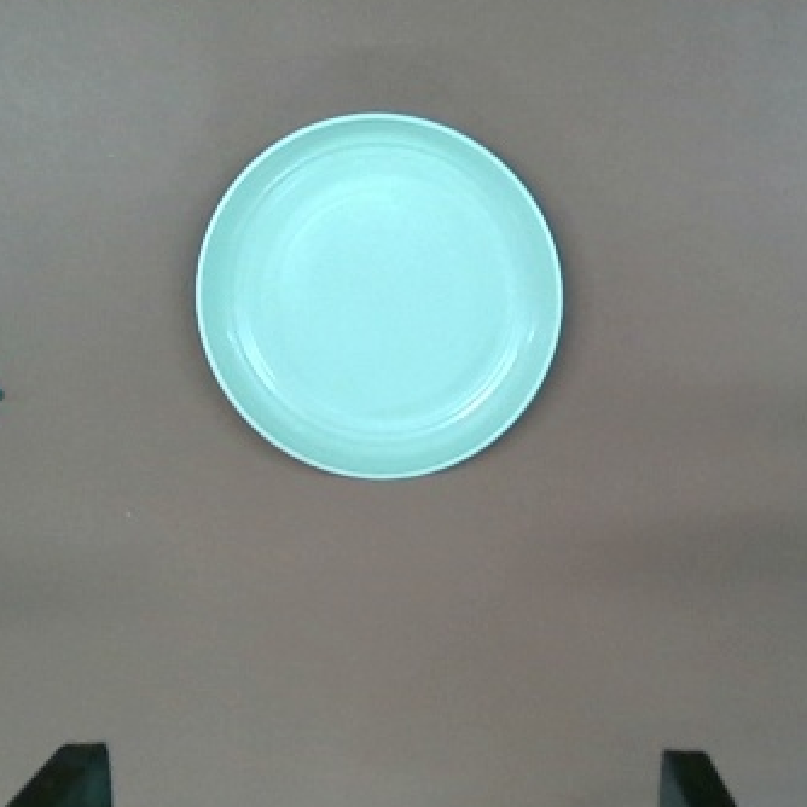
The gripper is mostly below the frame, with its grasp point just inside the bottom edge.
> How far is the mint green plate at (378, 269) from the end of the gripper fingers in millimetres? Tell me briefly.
My estimate: 392 mm.
